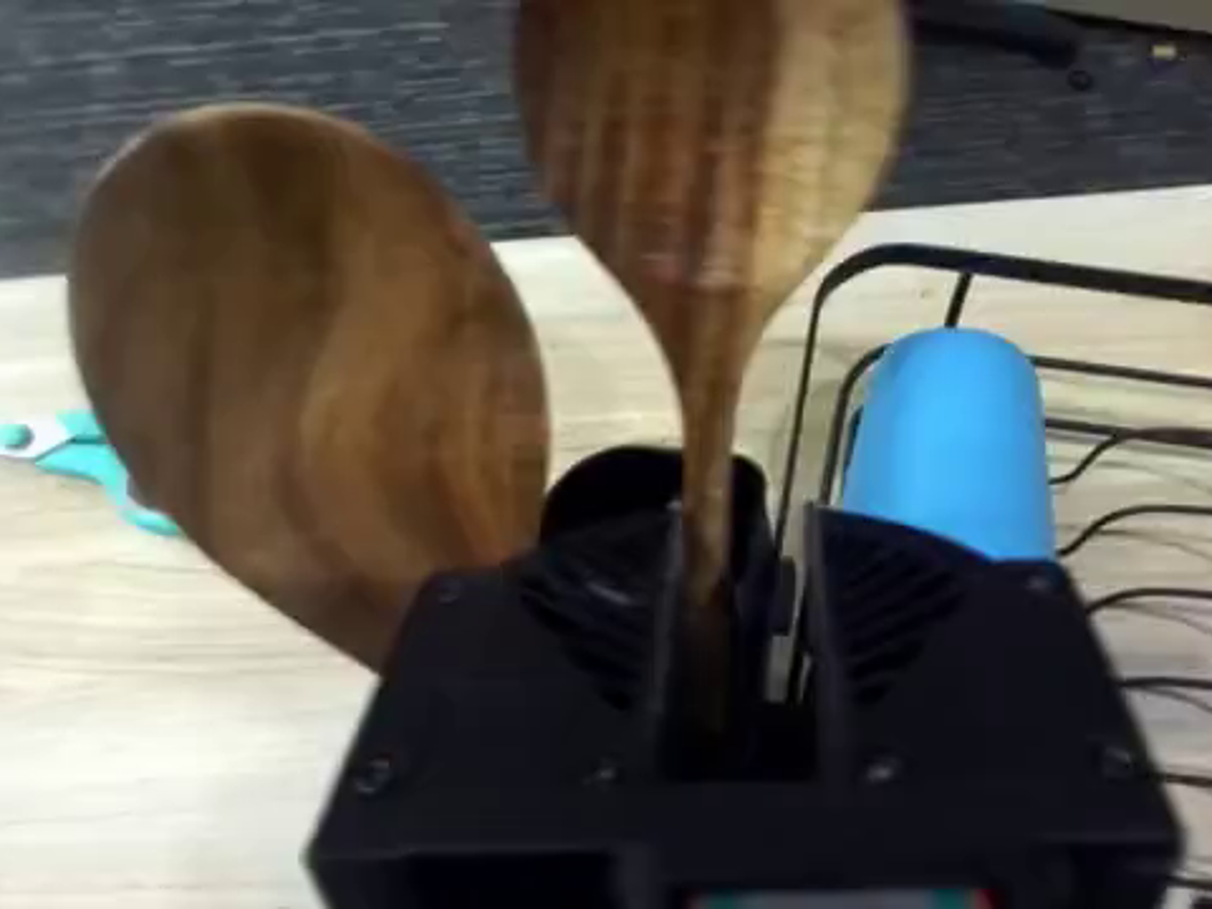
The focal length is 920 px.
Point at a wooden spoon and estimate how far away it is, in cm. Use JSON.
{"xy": [309, 362], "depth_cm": 16.0}
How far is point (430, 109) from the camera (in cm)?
158.6
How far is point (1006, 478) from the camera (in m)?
0.269
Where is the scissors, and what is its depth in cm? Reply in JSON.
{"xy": [56, 440], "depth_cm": 36.2}
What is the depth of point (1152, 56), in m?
1.573
